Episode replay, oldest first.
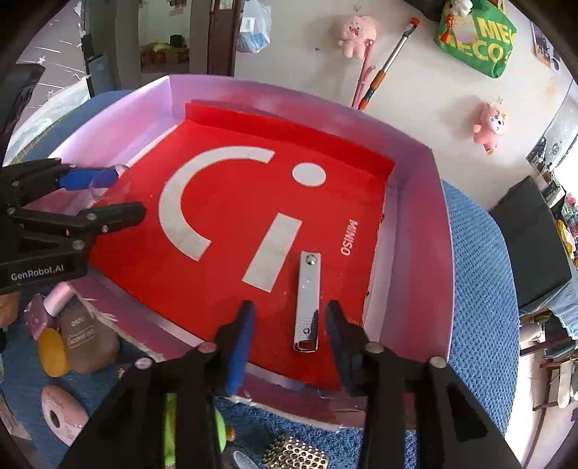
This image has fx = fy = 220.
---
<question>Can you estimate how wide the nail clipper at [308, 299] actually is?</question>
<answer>0.014 meters.</answer>
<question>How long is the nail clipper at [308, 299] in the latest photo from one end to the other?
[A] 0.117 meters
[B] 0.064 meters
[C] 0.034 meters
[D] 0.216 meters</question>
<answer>B</answer>
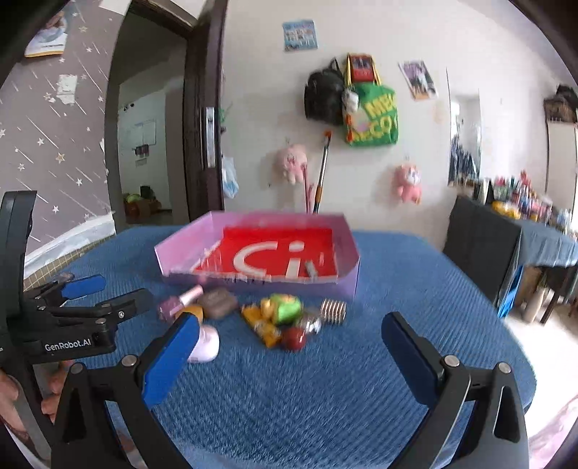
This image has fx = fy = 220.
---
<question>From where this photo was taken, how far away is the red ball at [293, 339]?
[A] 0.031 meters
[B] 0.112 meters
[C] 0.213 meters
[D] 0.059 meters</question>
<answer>C</answer>
